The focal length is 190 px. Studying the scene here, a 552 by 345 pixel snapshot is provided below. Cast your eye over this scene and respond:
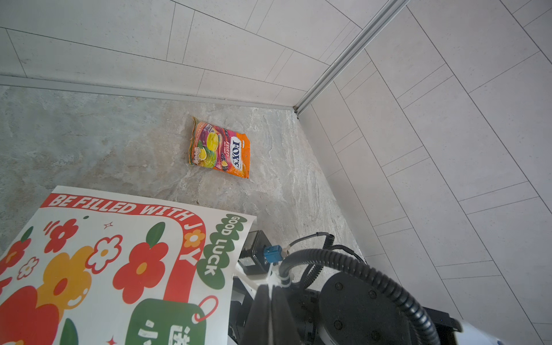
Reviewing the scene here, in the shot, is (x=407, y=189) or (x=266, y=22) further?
(x=407, y=189)

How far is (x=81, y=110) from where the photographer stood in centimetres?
38.1

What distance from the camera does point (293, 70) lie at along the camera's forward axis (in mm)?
659

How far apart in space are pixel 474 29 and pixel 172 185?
0.805m

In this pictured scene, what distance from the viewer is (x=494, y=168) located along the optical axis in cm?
49.0

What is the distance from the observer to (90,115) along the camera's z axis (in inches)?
15.21

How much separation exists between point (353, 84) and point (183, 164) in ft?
2.078

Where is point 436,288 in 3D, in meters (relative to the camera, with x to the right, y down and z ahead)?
(0.550, 0.314, 0.620)

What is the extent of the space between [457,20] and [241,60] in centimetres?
56.3

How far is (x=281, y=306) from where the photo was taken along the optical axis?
0.241 feet

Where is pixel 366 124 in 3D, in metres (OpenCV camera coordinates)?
(0.356, -0.197, 0.687)

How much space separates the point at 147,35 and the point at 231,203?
0.376 metres

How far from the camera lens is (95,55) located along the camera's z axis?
384 mm

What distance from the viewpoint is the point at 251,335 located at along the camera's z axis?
62 millimetres

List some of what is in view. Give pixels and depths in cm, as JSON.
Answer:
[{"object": "orange packet", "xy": [219, 147], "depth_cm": 50.1}]

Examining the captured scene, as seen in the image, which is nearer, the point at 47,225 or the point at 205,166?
the point at 47,225

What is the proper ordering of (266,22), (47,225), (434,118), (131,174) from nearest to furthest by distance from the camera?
(47,225) → (131,174) → (266,22) → (434,118)

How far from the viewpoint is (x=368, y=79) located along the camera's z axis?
656mm
